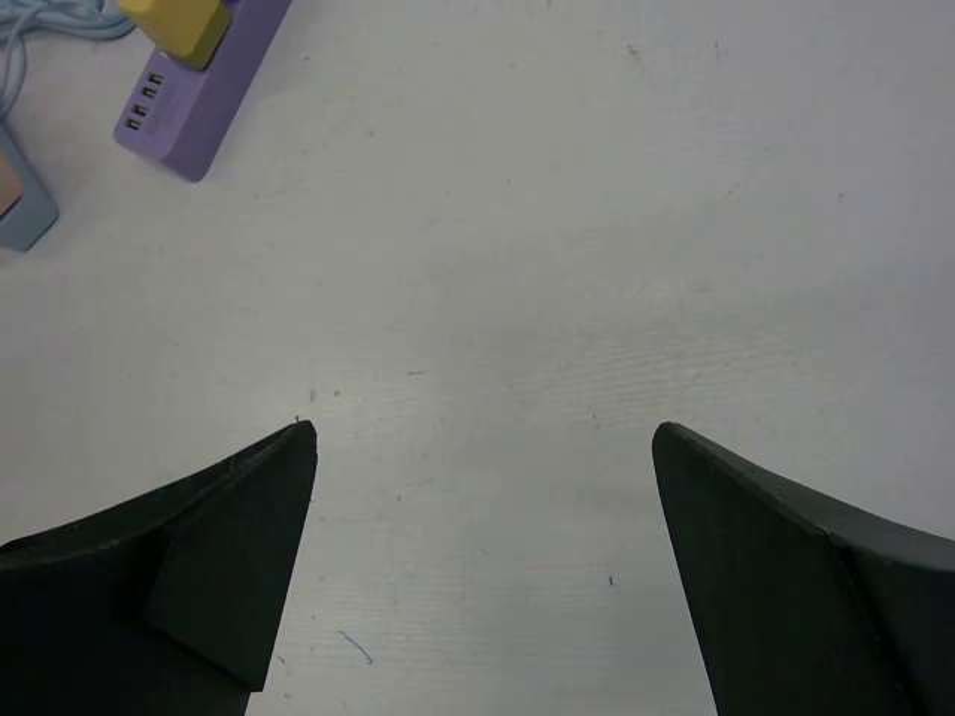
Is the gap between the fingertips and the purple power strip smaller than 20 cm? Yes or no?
No
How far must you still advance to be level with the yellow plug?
The approach depth from the fingertips to the yellow plug is about 26.9 cm.
